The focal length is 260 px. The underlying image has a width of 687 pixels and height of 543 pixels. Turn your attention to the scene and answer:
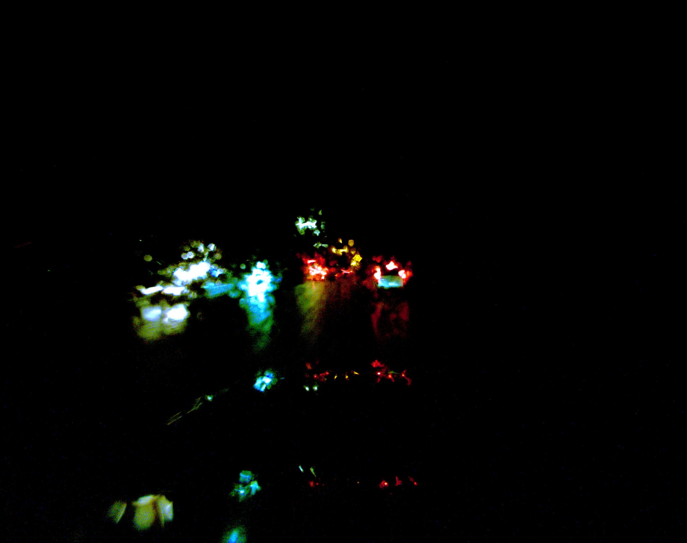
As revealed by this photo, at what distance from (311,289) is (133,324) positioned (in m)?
46.8

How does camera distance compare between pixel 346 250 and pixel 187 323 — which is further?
pixel 346 250

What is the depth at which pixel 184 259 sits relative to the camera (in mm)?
21900

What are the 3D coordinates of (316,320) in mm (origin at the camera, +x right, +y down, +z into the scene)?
(-967, 1506, 7755)

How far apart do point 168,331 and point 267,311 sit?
579 inches

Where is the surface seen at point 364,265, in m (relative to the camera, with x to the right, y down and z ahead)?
(0.90, -0.26, 14.60)

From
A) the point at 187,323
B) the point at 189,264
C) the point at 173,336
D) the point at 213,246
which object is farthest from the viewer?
the point at 213,246

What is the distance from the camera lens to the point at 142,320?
8.66 m

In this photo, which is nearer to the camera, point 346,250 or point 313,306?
point 313,306

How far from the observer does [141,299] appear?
49.3ft

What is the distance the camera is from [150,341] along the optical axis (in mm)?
5919

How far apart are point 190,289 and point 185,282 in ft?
1.59

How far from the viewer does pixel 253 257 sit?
69.3ft

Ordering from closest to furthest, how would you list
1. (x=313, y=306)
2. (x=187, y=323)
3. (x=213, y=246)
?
(x=187, y=323) < (x=313, y=306) < (x=213, y=246)

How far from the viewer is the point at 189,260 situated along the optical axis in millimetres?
22017

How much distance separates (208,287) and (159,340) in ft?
38.2

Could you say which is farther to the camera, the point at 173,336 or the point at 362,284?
the point at 362,284

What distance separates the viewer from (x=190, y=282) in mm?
14999

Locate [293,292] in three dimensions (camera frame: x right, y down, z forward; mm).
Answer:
(-4750, 1918, 22041)

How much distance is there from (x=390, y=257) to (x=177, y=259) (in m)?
18.4

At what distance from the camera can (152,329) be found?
23.7ft

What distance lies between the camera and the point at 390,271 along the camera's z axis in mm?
14451

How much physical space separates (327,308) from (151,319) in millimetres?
5834
